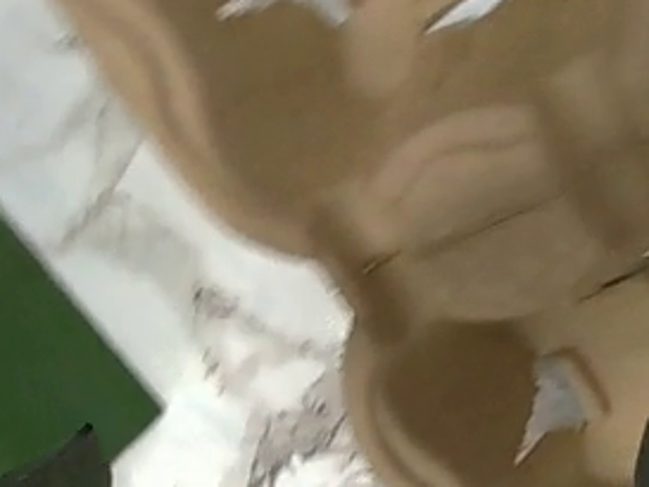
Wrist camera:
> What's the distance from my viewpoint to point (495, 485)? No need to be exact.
I'd estimate 0.20 meters.
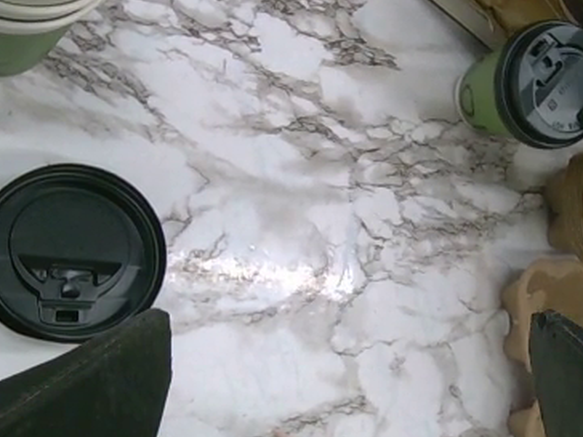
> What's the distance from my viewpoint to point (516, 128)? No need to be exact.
I'd estimate 0.44 meters.
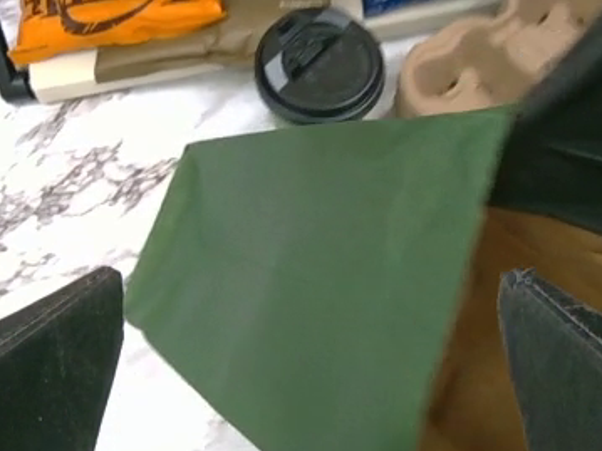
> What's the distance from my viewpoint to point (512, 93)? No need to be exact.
I'd estimate 0.50 meters.
